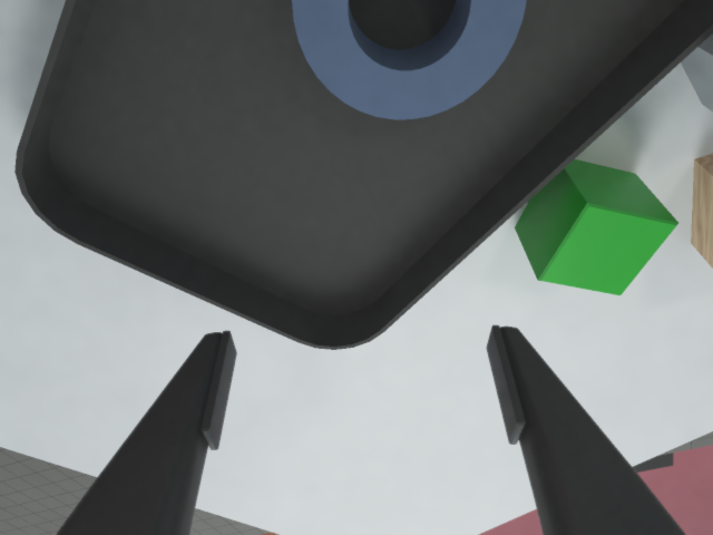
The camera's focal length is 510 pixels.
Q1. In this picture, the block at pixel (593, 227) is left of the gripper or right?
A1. The answer is right.

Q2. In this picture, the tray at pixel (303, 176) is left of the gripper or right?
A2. The answer is left.

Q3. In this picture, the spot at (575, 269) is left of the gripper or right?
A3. The answer is right.

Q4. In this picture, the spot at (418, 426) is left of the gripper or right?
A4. The answer is right.

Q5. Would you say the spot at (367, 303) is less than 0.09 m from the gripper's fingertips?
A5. No

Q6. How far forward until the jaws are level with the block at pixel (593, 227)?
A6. About 2.6 in.

